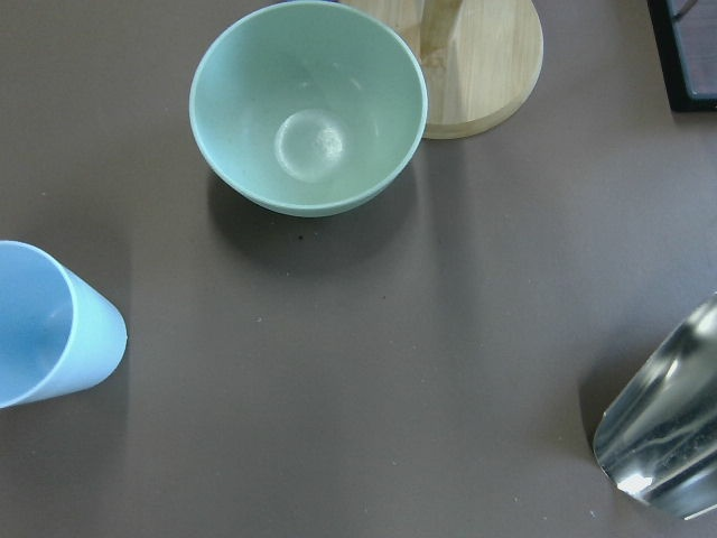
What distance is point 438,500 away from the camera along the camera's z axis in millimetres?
293

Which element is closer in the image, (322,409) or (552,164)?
(322,409)

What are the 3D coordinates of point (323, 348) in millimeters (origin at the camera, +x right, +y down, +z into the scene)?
(-22, 49, 313)

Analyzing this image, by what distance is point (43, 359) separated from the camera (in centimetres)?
30.8

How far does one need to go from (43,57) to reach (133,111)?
79 millimetres

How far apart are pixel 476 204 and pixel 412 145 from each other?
75mm

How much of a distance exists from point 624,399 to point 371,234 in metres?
0.17

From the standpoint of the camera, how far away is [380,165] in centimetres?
31.5

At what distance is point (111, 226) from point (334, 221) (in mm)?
142

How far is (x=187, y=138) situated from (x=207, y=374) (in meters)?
0.16

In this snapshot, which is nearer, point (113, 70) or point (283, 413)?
point (283, 413)

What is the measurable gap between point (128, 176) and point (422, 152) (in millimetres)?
195

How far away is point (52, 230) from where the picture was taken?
32.9cm

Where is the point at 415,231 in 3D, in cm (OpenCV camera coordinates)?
(3.5, -2.3, 33.3)

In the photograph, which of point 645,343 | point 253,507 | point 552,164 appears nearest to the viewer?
point 253,507

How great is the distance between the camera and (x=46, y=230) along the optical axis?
1.078 ft

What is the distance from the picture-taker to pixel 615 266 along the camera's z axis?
329 millimetres

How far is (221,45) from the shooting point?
0.987ft

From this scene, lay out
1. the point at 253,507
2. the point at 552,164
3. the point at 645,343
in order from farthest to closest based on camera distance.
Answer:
1. the point at 552,164
2. the point at 645,343
3. the point at 253,507

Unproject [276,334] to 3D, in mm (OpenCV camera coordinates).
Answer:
(-51, 41, 315)

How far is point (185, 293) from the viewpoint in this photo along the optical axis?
0.32 m

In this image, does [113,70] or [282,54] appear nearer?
[282,54]

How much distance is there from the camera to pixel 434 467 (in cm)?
29.8
